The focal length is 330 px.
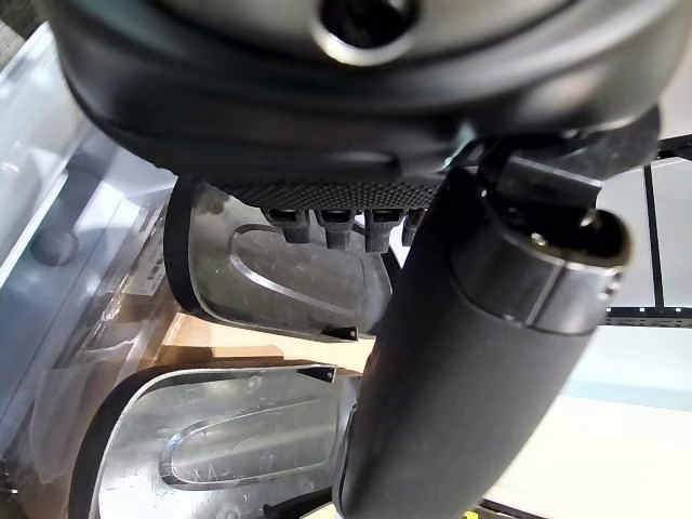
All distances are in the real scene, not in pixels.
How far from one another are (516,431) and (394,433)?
1.02 inches

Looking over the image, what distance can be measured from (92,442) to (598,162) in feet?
0.919

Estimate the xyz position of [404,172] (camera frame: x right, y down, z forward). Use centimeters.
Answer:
(0.7, -1.9, 6.0)

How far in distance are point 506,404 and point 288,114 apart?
0.215ft

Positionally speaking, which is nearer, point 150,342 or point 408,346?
point 408,346

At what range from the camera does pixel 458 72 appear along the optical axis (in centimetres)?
4.3

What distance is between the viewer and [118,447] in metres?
0.217

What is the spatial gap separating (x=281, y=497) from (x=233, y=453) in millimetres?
75

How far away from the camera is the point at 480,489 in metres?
0.079

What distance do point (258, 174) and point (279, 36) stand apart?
2.7 cm

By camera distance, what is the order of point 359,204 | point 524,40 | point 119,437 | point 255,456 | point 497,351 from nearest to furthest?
point 524,40 → point 497,351 → point 359,204 → point 119,437 → point 255,456

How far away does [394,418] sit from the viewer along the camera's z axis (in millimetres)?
74

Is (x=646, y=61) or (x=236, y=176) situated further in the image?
(x=236, y=176)

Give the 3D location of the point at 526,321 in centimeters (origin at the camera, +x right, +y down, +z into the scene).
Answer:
(2.8, 0.8, 5.7)

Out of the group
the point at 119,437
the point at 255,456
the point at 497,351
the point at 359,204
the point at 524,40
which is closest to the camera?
the point at 524,40

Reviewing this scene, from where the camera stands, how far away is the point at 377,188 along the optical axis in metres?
0.076

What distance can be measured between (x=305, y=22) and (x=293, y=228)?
91mm

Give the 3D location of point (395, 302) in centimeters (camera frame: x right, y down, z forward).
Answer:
(0.7, 0.6, 7.3)

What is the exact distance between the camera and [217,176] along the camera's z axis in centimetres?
6.6

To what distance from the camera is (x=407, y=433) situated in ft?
0.241

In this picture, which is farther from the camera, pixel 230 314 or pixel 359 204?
pixel 230 314

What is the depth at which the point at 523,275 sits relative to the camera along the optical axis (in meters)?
0.053

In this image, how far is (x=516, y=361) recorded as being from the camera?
0.061 metres
